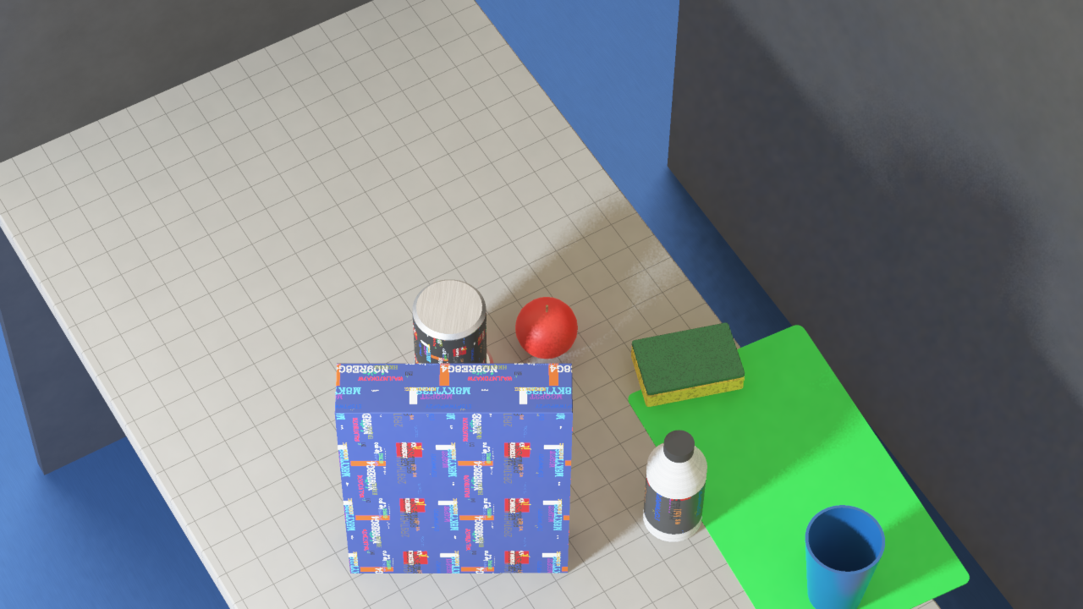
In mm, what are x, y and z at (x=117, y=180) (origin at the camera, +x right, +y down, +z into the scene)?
(-466, -136, 3049)

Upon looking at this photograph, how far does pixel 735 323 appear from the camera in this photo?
3.707 m

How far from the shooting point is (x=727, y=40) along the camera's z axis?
11.463 ft

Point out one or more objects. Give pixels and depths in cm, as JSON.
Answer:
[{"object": "cup", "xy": [841, 556], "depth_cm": 275.2}, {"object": "box", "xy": [455, 467], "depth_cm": 260.4}]

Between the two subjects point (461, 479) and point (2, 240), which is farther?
point (2, 240)

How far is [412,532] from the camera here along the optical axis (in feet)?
8.866

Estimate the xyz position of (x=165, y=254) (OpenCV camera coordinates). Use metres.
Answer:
(-0.406, -0.054, 2.992)

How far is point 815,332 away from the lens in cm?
364.6

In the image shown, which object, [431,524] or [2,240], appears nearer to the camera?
[431,524]

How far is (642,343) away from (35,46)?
2.359 ft

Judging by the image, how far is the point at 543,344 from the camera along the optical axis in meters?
2.877

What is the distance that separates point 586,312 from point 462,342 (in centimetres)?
22.5

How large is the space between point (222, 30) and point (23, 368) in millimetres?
542

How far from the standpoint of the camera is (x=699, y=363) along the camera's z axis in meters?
2.881

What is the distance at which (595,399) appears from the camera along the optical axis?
2890mm

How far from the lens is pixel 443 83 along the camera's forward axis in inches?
123.30

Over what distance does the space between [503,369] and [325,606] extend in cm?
35.6

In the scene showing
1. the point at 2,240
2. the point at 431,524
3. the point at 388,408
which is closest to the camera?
the point at 388,408
